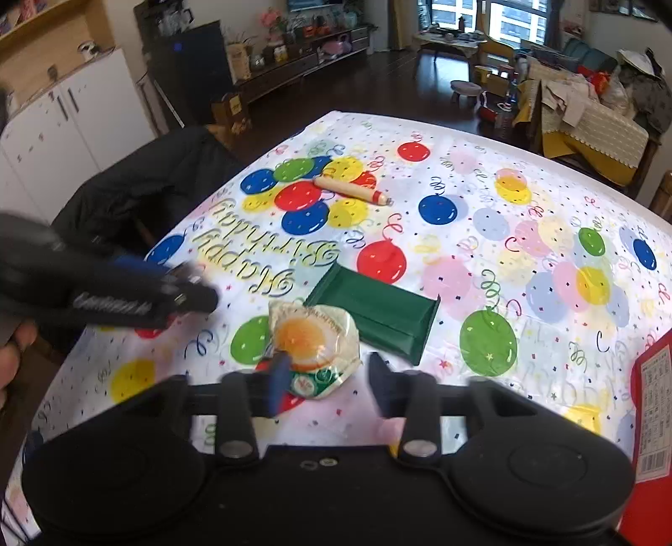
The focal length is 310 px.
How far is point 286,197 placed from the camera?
31.0 centimetres

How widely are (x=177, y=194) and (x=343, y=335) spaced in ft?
1.261

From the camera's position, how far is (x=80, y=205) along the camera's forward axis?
31.7 cm

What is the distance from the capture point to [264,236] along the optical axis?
280mm

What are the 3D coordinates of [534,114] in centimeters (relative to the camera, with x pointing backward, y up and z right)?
(-128.3, 97.0, 115.4)

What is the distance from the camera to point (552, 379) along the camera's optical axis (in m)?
0.173

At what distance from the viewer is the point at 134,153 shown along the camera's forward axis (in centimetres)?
38.3

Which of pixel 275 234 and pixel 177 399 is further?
pixel 275 234

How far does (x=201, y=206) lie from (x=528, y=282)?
0.332 meters

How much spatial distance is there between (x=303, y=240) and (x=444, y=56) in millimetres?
4472

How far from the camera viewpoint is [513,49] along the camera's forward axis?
2.620 metres

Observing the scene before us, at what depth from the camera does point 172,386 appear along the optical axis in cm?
7.9

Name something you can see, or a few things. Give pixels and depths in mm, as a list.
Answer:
- green tray (378,311): 212 mm
- egg-print snack packet (313,340): 155 mm

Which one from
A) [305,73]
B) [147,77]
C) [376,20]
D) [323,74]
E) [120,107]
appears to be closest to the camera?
[120,107]

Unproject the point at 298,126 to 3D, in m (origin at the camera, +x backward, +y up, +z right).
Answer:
(-1.983, 1.118, -0.219)

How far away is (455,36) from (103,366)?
12.199 feet

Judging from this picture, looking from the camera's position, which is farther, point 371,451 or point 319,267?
point 319,267

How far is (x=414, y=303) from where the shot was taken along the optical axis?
0.214 m
